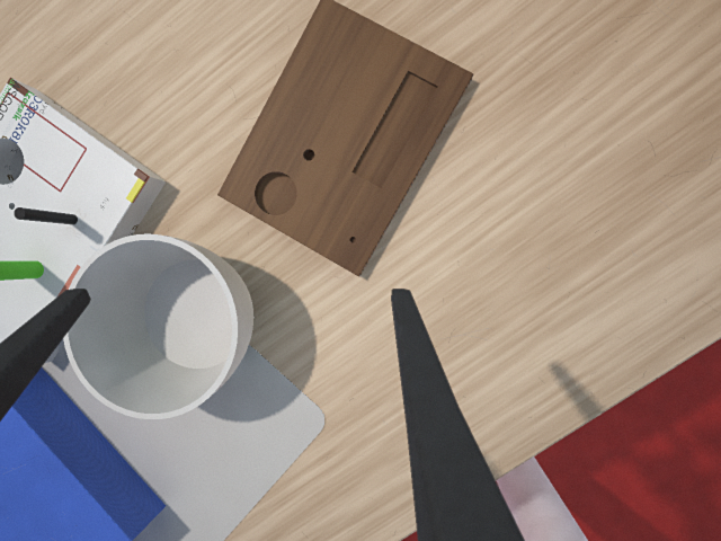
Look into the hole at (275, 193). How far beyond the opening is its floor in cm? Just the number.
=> 0.7
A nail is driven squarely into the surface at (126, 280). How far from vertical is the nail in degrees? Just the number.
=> 75
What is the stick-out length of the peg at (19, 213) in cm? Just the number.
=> 4.0
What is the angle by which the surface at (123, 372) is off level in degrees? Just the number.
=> 80
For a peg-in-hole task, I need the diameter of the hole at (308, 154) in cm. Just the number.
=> 0.8
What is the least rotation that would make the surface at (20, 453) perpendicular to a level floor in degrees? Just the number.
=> 90
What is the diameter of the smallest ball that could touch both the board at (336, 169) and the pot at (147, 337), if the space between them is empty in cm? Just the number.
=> 3.5
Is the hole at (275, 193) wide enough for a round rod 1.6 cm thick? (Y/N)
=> Y
